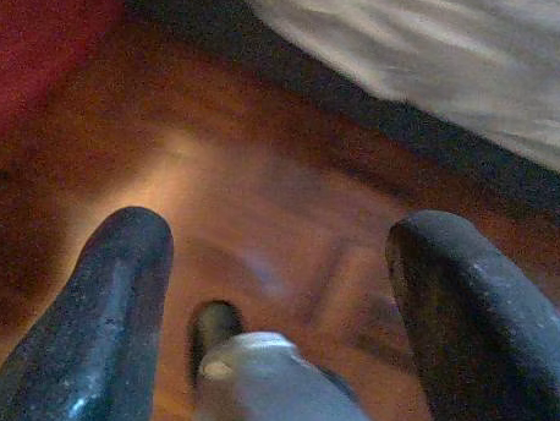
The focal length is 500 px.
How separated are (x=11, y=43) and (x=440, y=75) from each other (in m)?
0.405

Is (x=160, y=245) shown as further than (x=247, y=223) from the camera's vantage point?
No

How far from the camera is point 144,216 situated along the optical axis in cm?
9.4

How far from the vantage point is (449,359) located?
0.078 m

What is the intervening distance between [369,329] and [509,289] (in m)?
0.604

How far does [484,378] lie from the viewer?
0.225 feet

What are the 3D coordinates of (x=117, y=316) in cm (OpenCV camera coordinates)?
(-2.1, 1.4, 6.4)

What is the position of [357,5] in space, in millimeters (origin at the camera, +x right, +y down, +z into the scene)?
(62, -164, 399)

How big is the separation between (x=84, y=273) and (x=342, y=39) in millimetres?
420

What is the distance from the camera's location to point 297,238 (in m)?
0.653

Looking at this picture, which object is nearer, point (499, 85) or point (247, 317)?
point (499, 85)

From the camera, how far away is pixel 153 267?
80mm

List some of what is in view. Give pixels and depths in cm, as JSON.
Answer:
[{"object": "wooden floor", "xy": [254, 185], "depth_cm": 64.9}]

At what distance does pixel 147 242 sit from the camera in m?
0.083

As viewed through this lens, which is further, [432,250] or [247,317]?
[247,317]

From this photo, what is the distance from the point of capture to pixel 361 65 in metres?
0.474

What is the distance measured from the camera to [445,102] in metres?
0.473

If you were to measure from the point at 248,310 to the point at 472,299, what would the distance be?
0.581m
